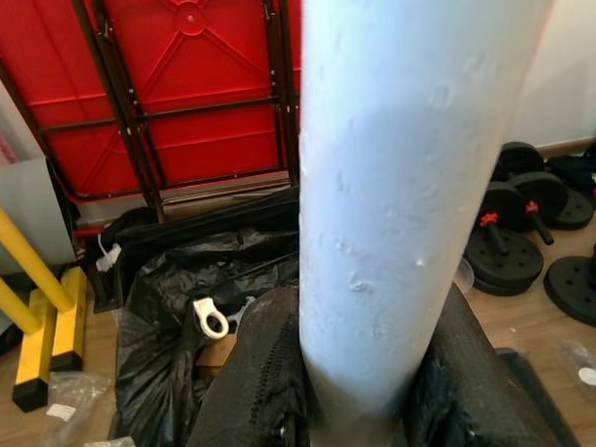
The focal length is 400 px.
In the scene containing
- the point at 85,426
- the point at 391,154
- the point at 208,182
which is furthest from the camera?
the point at 208,182

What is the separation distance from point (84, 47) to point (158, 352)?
2.106 feet

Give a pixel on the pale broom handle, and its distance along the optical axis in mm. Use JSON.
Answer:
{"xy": [378, 183], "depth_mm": 67}

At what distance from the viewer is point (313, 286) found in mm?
64

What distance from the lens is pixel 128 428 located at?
63.1cm

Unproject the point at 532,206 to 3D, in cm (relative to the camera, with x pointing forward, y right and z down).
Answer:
(106.4, 63.6, -4.5)

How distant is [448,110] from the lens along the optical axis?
58 mm

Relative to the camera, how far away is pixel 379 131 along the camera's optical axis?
6.2cm

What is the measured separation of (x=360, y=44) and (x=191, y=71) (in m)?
0.922

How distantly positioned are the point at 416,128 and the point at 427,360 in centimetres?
3.9

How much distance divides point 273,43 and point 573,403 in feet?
3.261

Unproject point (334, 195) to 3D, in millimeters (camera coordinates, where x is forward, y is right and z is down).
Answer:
(71, 6, -5)

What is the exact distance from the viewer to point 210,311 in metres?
0.828

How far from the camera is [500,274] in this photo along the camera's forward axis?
975 millimetres

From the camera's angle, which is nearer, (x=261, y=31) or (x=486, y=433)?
(x=486, y=433)

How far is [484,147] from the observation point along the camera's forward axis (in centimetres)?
6.5

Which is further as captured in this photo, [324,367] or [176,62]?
[176,62]

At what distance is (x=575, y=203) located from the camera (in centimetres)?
117.4
